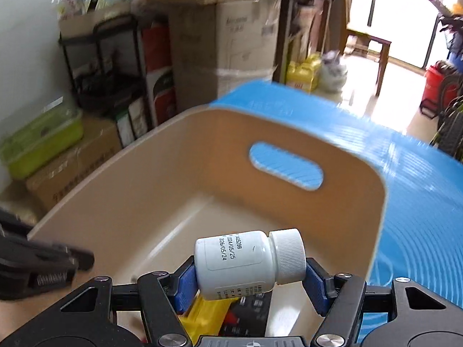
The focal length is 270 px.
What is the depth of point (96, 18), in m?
0.59
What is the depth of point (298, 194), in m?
0.27
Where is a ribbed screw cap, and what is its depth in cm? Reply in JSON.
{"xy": [290, 256], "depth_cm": 11.9}
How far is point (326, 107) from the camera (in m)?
0.51
